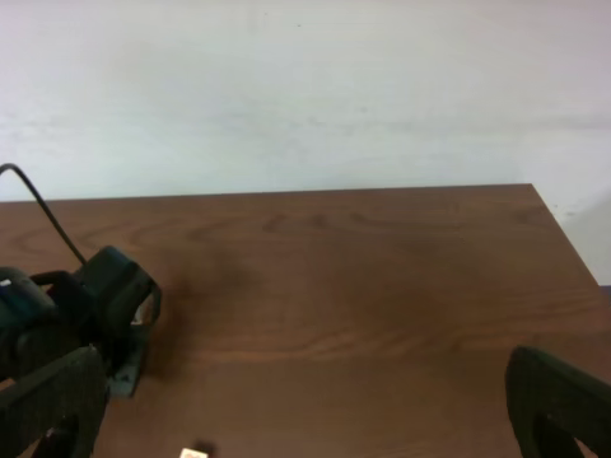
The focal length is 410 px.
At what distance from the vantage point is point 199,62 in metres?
0.659

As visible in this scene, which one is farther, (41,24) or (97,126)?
(97,126)

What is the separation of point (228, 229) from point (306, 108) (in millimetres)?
258

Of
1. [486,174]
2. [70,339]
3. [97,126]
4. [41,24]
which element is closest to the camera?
[70,339]

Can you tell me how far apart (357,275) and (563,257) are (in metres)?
0.373

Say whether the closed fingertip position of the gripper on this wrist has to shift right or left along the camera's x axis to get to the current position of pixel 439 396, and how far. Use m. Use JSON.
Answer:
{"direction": "right", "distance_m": 0.185}

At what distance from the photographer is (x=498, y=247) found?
745 mm

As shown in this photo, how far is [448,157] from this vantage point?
824mm

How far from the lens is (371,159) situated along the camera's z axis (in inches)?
32.10

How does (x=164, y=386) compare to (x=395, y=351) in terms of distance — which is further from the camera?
(x=395, y=351)

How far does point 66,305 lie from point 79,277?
29 millimetres

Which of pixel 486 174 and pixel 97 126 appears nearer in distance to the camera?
pixel 97 126

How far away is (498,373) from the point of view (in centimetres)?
59.1

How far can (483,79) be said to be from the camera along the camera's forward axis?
714mm

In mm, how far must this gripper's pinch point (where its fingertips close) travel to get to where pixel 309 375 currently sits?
513

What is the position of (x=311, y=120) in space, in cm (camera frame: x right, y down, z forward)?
(1.0, -19.6, 74.5)

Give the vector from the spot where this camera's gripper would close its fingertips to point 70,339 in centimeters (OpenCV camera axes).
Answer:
(-20.1, 6.1, 25.6)

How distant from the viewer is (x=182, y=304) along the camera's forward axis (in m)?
0.648

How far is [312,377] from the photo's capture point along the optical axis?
57.9 centimetres

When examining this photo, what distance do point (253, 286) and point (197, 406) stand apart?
20.0 centimetres

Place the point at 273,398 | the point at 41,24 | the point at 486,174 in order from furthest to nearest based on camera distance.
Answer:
the point at 486,174, the point at 41,24, the point at 273,398

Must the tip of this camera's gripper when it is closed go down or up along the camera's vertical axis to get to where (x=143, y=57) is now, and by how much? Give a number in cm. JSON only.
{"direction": "up", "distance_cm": 30.6}

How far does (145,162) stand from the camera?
77.9 cm

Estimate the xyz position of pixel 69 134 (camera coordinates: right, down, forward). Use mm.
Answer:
(-422, -169, 726)

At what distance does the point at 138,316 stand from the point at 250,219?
32.3cm

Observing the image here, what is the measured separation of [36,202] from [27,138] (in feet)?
0.419

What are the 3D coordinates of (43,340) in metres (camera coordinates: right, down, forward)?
(-0.211, 0.090, 0.327)
